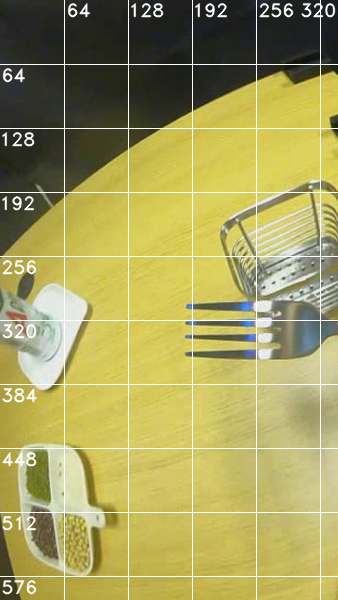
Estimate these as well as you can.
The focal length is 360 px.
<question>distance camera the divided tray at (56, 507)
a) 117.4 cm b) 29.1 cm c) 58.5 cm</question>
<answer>b) 29.1 cm</answer>
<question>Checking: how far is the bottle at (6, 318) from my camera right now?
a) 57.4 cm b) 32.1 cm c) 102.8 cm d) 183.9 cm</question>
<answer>b) 32.1 cm</answer>
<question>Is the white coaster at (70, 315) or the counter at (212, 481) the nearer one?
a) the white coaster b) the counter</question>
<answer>b) the counter</answer>
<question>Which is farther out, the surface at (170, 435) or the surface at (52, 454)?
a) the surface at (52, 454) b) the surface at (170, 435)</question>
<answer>a) the surface at (52, 454)</answer>
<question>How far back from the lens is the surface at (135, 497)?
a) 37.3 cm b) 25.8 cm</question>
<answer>b) 25.8 cm</answer>
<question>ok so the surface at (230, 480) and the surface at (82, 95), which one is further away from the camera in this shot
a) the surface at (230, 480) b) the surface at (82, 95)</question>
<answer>b) the surface at (82, 95)</answer>
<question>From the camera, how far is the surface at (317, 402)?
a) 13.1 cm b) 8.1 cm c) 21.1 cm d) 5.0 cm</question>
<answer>c) 21.1 cm</answer>
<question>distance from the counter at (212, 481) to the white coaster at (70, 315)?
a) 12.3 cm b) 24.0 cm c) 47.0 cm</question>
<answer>b) 24.0 cm</answer>
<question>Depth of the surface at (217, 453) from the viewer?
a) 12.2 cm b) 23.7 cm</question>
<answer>b) 23.7 cm</answer>
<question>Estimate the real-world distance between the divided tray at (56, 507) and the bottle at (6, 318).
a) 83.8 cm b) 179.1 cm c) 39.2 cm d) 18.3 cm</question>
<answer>d) 18.3 cm</answer>
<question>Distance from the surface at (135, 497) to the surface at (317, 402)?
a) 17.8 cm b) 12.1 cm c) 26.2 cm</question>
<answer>a) 17.8 cm</answer>
